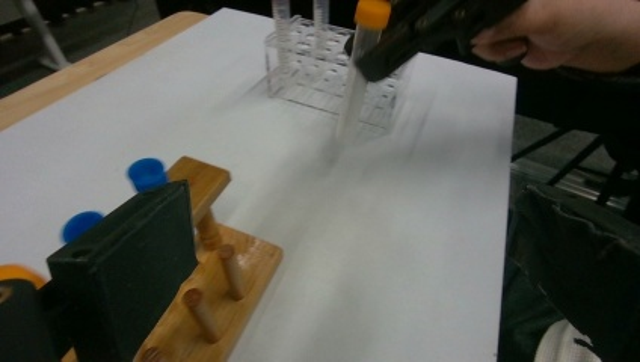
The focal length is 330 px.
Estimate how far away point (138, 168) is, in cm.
15.1
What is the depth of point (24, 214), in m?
0.274
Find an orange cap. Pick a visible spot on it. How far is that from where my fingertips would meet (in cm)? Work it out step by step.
Where the fingertips would meet: at (347, 203), depth: about 11.4 cm
Orange cap: at (376, 18), depth: about 20.1 cm
Ahead = object depth - fingertip depth = 20.1 - 11.4 = 8.7 cm
Right of the fingertips: about 2.5 cm
Down from the fingertips: about -10.8 cm
Straight-line distance = sqrt(ahead^2 + right^2 + down^2) = sqrt(8.7^2 + 2.5^2 + (-10.8)^2) = 14.1 cm
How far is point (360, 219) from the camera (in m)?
0.288
